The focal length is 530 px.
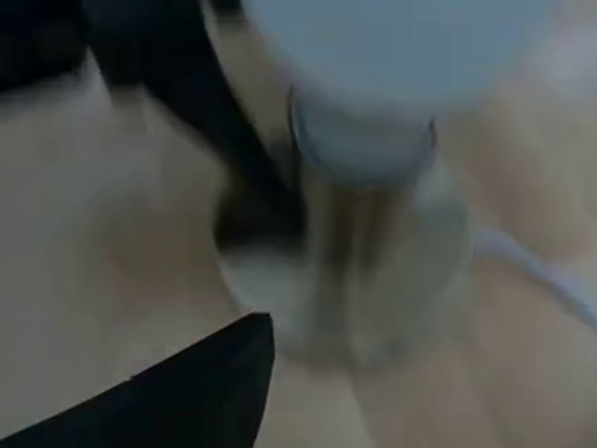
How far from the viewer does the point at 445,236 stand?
0.211 metres

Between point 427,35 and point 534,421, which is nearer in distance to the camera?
point 427,35

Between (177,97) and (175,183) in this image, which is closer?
(177,97)

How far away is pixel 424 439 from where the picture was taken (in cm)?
17.7

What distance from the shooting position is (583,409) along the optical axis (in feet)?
0.588

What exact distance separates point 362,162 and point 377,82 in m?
0.044

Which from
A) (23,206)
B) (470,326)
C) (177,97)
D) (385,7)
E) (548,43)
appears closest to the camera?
(385,7)

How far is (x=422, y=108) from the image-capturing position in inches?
3.81

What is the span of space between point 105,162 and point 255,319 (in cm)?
14.8

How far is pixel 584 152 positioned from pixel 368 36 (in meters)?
0.182

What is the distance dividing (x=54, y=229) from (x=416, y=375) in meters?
0.143

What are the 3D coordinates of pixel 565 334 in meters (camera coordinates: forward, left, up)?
(0.192, -0.104, -0.043)

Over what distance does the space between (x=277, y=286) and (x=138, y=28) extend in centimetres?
9.7

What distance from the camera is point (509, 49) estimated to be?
3.70 inches

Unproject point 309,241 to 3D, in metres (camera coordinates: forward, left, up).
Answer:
(0.202, -0.005, -0.007)

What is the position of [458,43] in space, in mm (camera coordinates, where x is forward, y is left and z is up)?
(93, -29, 33)

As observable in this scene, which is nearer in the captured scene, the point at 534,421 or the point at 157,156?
the point at 534,421

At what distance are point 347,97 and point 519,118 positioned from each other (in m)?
0.173

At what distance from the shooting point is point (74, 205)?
0.718ft

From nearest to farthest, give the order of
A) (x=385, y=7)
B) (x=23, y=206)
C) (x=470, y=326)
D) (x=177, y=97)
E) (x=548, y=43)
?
(x=385, y=7) < (x=177, y=97) < (x=470, y=326) < (x=23, y=206) < (x=548, y=43)

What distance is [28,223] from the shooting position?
0.215 m

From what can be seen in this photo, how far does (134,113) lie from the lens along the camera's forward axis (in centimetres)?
23.8

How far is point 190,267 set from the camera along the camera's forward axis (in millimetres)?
207
